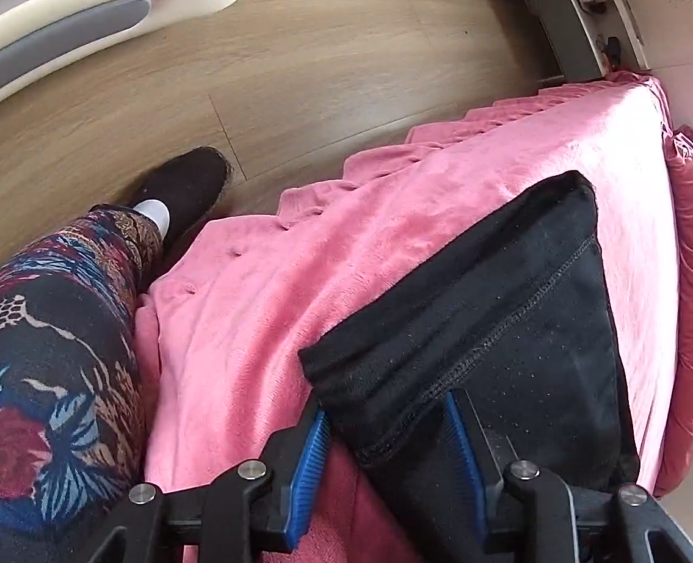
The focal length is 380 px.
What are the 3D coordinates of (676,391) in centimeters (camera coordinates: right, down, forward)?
(115.0, 38.4, 89.2)

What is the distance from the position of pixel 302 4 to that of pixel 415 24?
1.075 feet

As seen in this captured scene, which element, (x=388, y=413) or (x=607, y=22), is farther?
(x=607, y=22)

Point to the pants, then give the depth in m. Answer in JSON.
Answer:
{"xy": [495, 311], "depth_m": 0.144}

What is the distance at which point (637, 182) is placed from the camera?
39.2 cm

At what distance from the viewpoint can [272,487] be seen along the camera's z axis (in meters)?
0.071

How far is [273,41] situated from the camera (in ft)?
1.831

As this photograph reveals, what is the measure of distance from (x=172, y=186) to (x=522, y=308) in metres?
0.429

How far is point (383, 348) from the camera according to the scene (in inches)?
4.65

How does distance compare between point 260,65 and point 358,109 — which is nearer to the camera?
point 260,65

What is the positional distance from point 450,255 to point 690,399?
1.435 meters

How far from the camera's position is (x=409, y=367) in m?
0.120

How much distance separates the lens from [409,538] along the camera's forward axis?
0.112 metres

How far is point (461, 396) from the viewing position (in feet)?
0.363

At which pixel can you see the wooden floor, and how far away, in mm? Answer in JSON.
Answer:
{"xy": [306, 36], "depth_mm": 594}

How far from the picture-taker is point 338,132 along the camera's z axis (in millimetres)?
645

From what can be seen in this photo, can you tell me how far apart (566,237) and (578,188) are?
38mm

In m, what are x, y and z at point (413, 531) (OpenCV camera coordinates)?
(0.021, 0.089, 0.110)

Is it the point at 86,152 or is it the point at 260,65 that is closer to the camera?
the point at 86,152

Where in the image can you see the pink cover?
(300,298)
